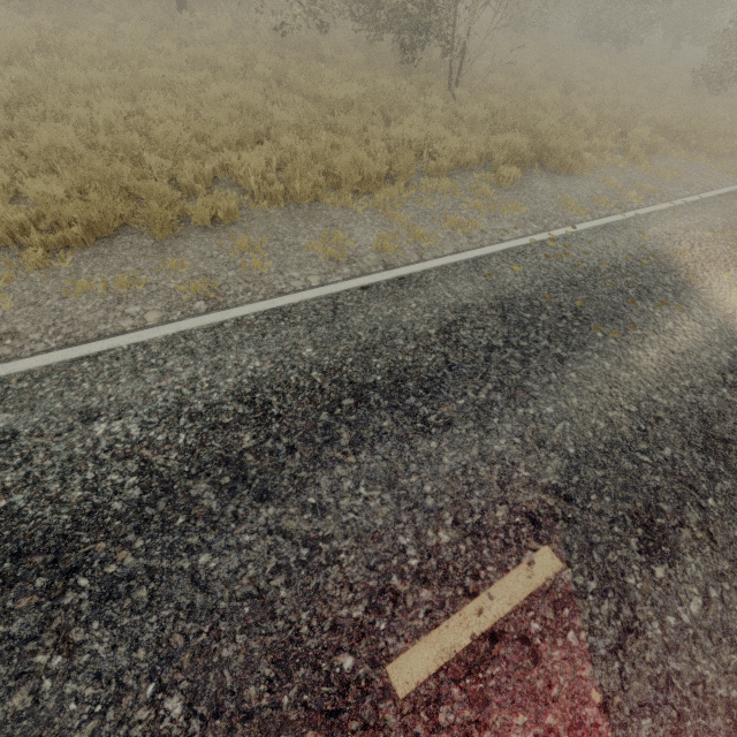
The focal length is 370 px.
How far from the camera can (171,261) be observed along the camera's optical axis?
475 cm

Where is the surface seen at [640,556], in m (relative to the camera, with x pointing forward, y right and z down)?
(2.93, 2.17, 1.50)

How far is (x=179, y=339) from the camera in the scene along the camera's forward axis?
12.6 feet

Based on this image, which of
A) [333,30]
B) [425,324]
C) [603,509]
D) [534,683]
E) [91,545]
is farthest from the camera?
[333,30]

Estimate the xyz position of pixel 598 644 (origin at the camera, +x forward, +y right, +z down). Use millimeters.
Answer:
(2514, 1567, 1881)

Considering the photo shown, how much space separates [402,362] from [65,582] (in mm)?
3153

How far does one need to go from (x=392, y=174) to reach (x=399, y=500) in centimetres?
626

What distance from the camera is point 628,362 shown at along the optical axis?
4.40 meters

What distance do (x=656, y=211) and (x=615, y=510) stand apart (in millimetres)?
7528

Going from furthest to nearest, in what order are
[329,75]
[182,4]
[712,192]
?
1. [182,4]
2. [329,75]
3. [712,192]

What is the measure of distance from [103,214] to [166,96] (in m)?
5.39

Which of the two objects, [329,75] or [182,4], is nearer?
[329,75]

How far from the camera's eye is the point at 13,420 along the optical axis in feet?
9.93

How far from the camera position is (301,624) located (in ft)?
7.74

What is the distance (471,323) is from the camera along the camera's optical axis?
14.9 ft

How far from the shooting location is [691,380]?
14.2 feet

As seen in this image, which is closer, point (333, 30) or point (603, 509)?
point (603, 509)

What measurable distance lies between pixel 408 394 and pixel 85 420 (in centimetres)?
284

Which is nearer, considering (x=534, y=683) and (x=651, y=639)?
(x=534, y=683)

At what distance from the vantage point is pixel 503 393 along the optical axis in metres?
3.84

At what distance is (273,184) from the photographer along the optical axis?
6348 mm

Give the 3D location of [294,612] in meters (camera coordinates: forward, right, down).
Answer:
(2.40, -0.48, 1.59)

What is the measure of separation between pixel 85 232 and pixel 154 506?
4.03 m
